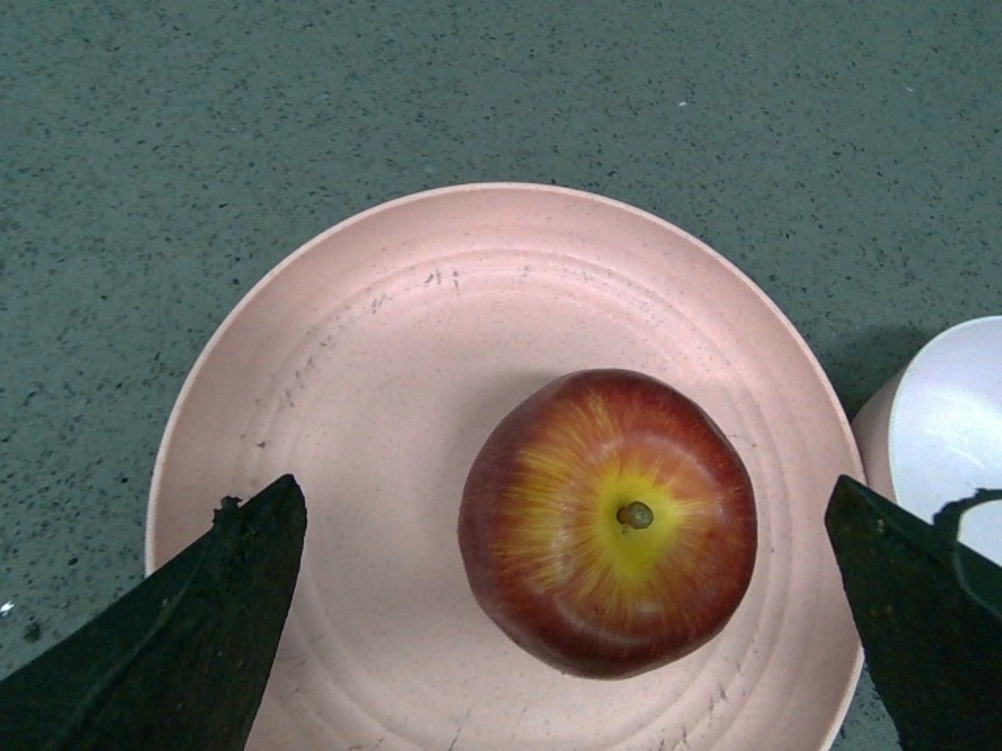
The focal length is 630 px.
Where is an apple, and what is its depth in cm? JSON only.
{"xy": [611, 524], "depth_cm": 14.5}
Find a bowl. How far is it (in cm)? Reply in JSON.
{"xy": [927, 431], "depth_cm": 24.5}
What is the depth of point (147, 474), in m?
0.205
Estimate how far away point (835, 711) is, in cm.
18.6
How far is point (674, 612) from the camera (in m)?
0.143
